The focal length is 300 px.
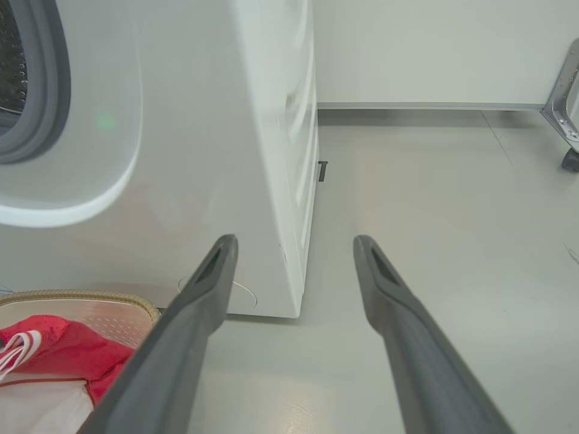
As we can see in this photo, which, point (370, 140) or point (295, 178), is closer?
point (295, 178)

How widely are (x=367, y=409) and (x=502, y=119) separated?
82.5 cm

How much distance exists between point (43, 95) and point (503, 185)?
0.747 metres

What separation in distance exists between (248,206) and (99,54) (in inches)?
5.95

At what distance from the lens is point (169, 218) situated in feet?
0.925

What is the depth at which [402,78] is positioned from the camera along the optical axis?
71.0 cm

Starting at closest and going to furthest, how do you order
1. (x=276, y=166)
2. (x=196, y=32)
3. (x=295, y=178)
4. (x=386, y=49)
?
(x=196, y=32)
(x=276, y=166)
(x=295, y=178)
(x=386, y=49)

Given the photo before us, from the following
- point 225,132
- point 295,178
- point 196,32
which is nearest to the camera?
point 196,32

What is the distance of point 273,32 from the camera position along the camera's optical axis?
0.222 meters

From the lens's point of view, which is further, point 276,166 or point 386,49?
point 386,49

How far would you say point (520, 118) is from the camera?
798mm

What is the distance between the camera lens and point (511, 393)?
0.355m

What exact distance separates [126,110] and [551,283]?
603 millimetres

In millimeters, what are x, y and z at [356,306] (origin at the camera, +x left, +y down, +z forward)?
(-102, 136, 455)

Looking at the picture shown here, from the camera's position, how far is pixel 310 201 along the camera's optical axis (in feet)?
1.758

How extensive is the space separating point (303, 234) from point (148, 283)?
221 mm

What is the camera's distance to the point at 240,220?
0.894ft

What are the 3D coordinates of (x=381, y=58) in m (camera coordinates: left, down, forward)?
(-0.213, -0.367, 0.686)

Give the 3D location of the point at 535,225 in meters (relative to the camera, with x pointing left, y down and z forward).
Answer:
(-0.445, 0.015, 0.536)

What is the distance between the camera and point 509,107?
713 mm

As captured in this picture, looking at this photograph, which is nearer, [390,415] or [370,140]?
[390,415]

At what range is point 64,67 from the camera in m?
0.201

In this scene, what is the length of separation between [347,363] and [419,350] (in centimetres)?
37.6
